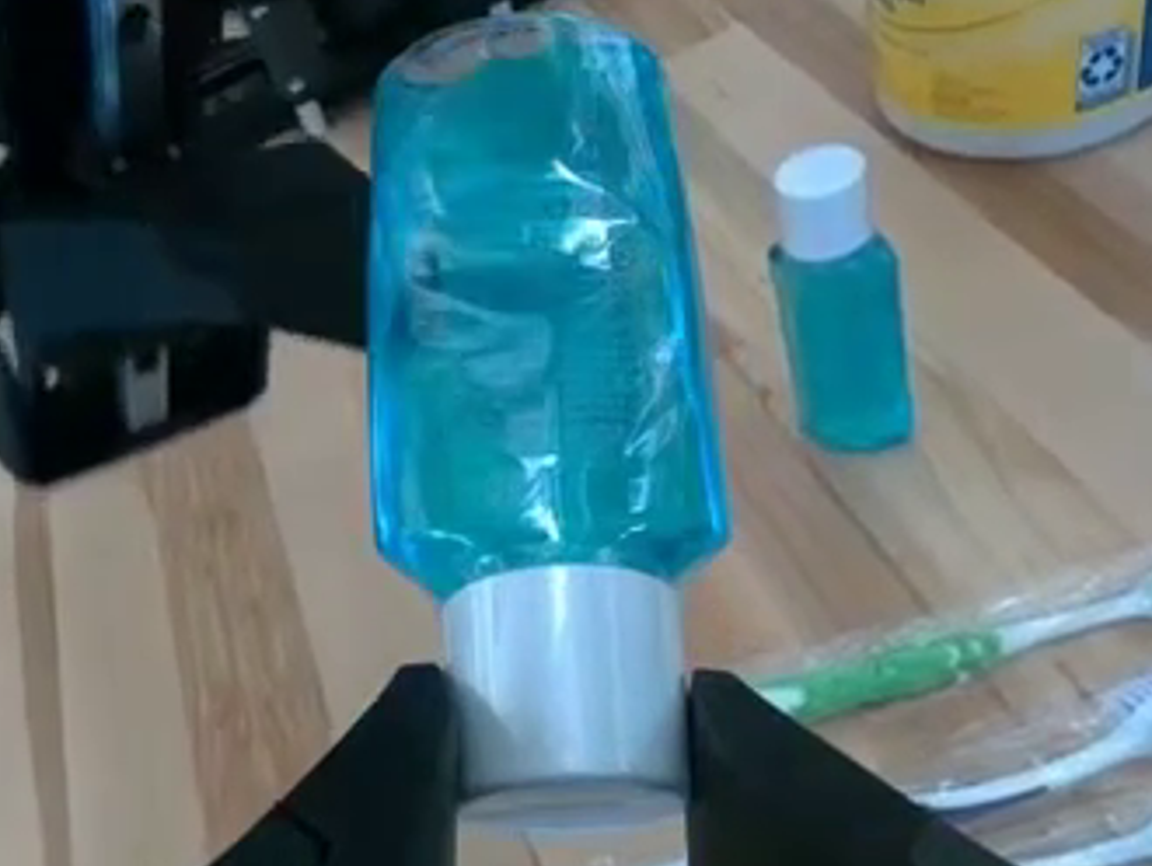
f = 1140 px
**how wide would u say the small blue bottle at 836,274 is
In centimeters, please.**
3.0 centimeters

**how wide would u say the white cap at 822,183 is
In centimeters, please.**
2.1 centimeters

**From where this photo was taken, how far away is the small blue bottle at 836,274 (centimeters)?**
29.4 centimeters

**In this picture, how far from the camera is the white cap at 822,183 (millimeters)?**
281 millimeters

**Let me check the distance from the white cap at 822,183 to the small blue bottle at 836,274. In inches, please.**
1.0 inches

